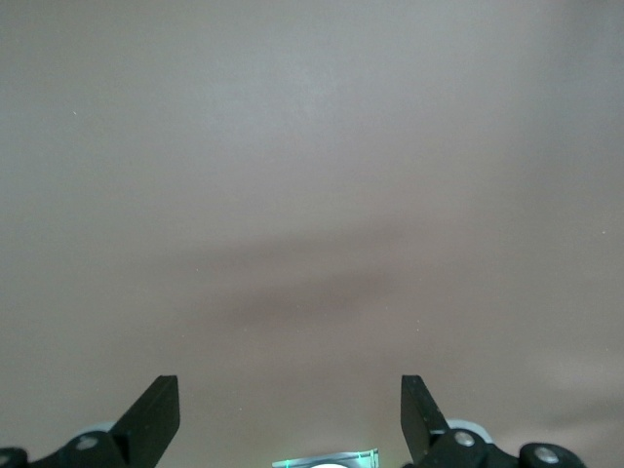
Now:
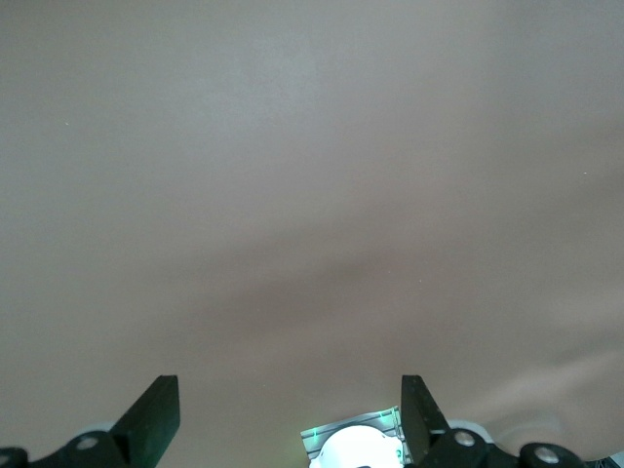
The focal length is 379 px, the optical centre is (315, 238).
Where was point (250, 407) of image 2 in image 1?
[223, 429]
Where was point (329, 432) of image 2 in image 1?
[302, 466]
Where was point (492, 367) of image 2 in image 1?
[482, 420]
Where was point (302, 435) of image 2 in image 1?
[273, 466]
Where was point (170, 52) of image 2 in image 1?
[190, 54]
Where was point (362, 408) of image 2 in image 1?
[340, 446]
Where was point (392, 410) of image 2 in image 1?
[371, 453]
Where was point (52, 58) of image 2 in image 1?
[68, 45]
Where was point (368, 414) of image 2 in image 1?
[345, 453]
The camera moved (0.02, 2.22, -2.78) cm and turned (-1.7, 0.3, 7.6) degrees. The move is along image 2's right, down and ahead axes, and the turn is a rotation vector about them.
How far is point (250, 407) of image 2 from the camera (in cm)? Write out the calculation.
Same point in image 1: (223, 429)
Lens distortion: small
With the camera's turn undone = (223, 429) rotated by (1.7, -0.3, -7.6) degrees = (247, 426)
Shift in y = 426 - 407 = 19 px
Pixels from centre = 426 - 238 = 188 px
Depth = (focal length * move down - pixels from centre * move ahead) / shift = (379 * 2.22 - 188 * (-2.78)) / 19 = (841.38 - (-522.64)) / 19 = 1364.02 / 19 = 71.8 cm
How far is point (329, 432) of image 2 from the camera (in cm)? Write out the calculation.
Same point in image 1: (302, 466)
Lens distortion: small
With the camera's turn undone = (302, 466) rotated by (1.7, -0.3, -7.6) degrees = (329, 451)
Shift in y = 451 - 432 = 19 px
Pixels from centre = 451 - 238 = 213 px
Depth = (focal length * move down - pixels from centre * move ahead) / shift = (379 * 2.22 - 213 * (-2.78)) / 19 = (841.38 - (-592.14)) / 19 = 1433.52 / 19 = 75.4 cm
